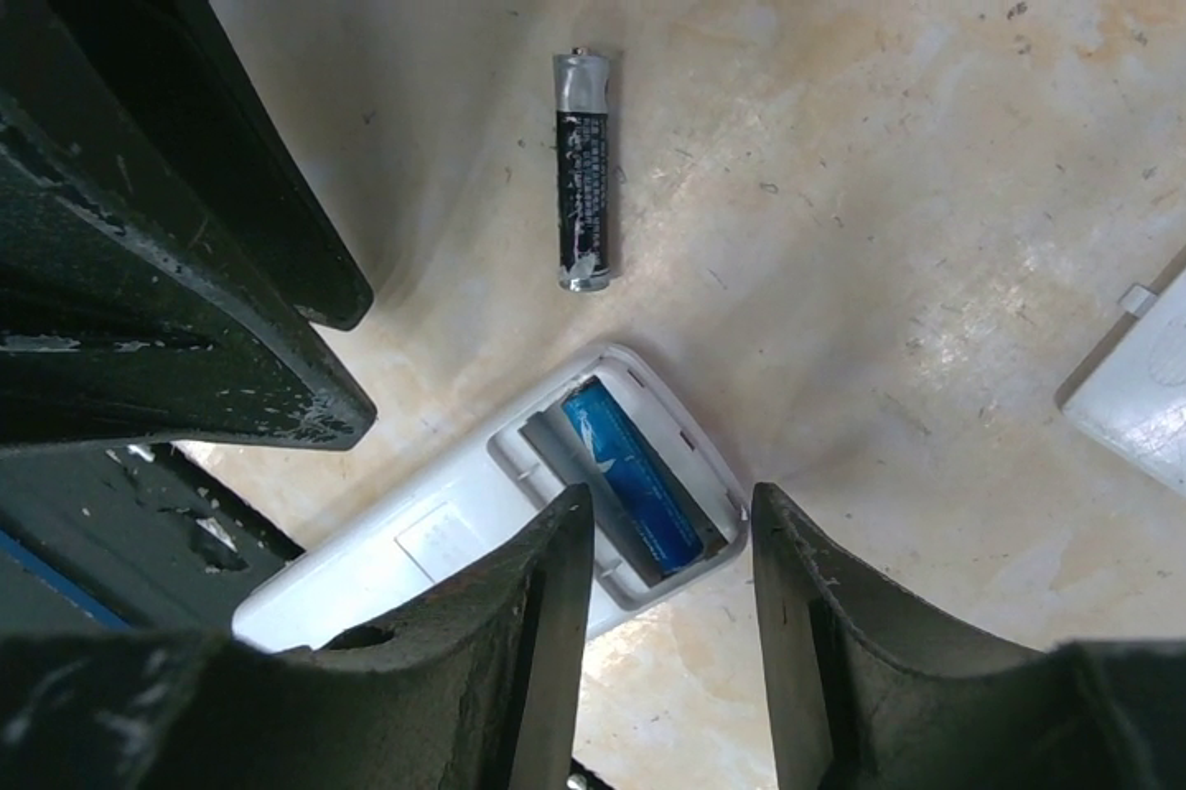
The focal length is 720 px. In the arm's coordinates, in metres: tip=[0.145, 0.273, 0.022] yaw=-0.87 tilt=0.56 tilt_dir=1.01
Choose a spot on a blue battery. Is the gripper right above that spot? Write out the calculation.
Blue battery: at (607, 432)
Going straight down, the gripper lands at: (673, 497)
Gap right in the image ≈ -0.013 m
Gap up in the image ≈ 0.015 m
Image right, in the arm's axes = (cos(yaw), sin(yaw)) = (cos(-0.87), sin(-0.87)) = (0.645, -0.764)
Image up, in the arm's axes = (-sin(yaw), cos(yaw)) = (0.764, 0.645)
Move = gap right × image right + gap up × image up = -0.013 × (0.645, -0.764) + 0.015 × (0.764, 0.645) = (0.003, 0.020) m
New position = tip + move = (0.145, 0.273) + (0.003, 0.020) = (0.148, 0.293) m
Length of the move = √(0.003² + 0.020²) = 0.02022 m
Lined up (within 0.02 m)? 0.02022 ≥ 0.02, so no
